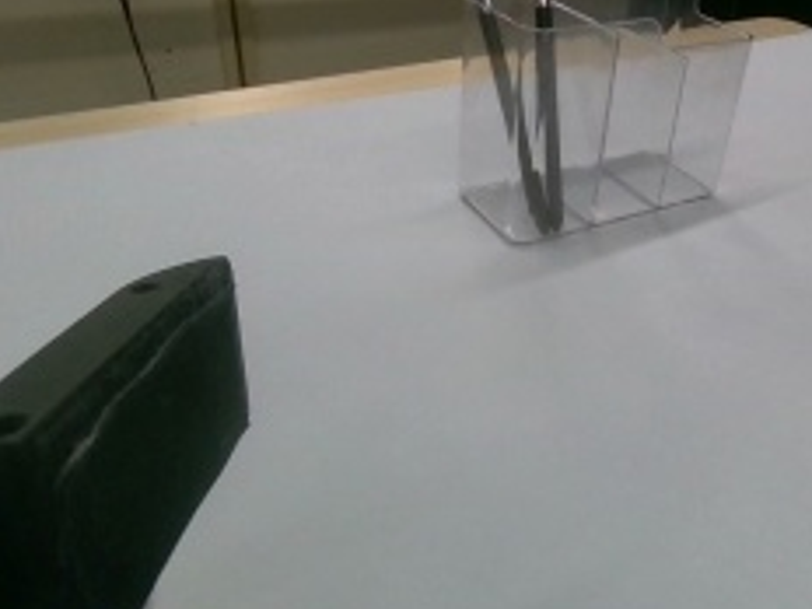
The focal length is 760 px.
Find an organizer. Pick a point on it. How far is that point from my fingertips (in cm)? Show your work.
Where the fingertips would meet: pixel (577, 288), depth: about 11.4 cm
Organizer: pixel (600, 92), depth: about 32.2 cm
Forward = object depth - fingertip depth = 32.2 - 11.4 = 20.8 cm
Right of the fingertips: about 2.7 cm
Down from the fingertips: about -6.9 cm
Straight-line distance = sqrt(forward^2 + right^2 + down^2) = sqrt(20.8^2 + 2.7^2 + (-6.9)^2) = 22.1 cm
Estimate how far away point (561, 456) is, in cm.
24.3
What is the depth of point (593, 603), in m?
0.201
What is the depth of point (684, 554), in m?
0.215
